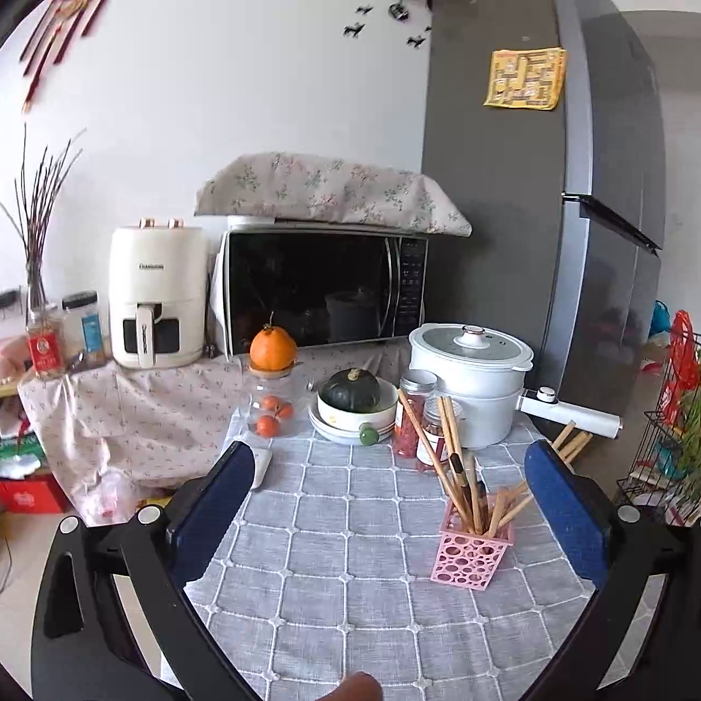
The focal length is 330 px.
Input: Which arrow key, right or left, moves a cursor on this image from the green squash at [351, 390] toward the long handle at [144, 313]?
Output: Left
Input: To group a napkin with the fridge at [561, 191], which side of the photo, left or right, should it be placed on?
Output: Right
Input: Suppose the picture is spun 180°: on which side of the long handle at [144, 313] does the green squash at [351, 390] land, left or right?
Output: Left
